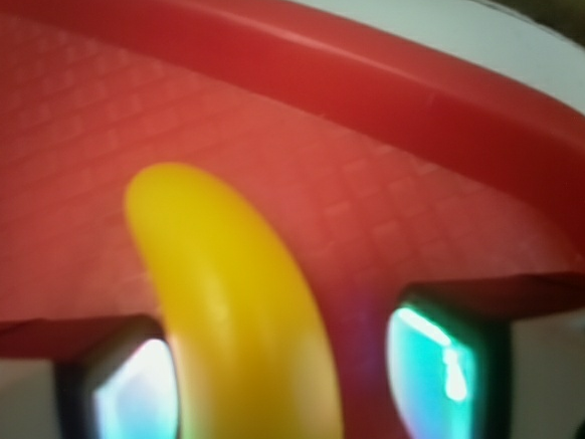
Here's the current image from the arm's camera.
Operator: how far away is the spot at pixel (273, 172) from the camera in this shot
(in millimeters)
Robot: Maybe 83 millimeters.
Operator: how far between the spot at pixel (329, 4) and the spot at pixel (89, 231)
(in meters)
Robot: About 0.095 meters, straight-line.
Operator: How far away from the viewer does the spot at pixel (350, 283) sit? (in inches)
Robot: The depth is 3.0 inches.
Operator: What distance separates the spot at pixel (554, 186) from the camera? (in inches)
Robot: The depth is 3.0 inches.
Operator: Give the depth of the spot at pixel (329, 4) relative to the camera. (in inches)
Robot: 3.9 inches from the camera.
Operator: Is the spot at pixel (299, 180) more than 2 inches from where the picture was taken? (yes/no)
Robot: yes
